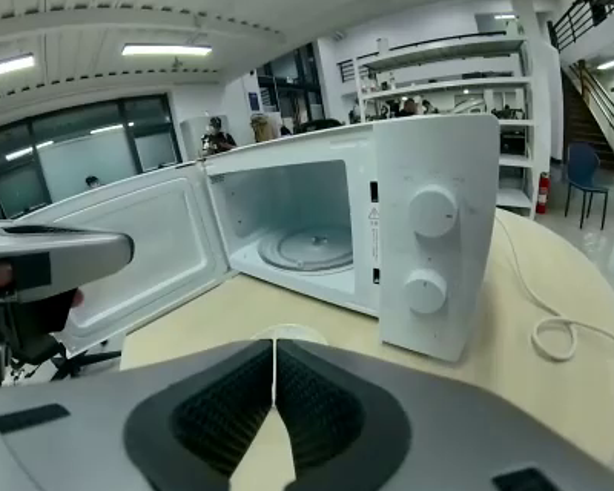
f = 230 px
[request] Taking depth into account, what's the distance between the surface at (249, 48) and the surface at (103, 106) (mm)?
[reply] In the real scene, the surface at (249, 48) and the surface at (103, 106) are separated by 2975 millimetres, point to point.
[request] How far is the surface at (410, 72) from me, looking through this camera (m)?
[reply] The surface at (410, 72) lies at roughly 4.40 metres from the camera.
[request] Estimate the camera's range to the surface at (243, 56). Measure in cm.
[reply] The surface at (243, 56) has a depth from the camera of 361 centimetres.
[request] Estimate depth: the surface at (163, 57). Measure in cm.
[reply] From where the picture was taken, the surface at (163, 57) is about 270 centimetres away.
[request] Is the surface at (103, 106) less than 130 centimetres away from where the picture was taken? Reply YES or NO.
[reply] NO
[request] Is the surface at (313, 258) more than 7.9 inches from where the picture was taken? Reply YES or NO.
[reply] YES
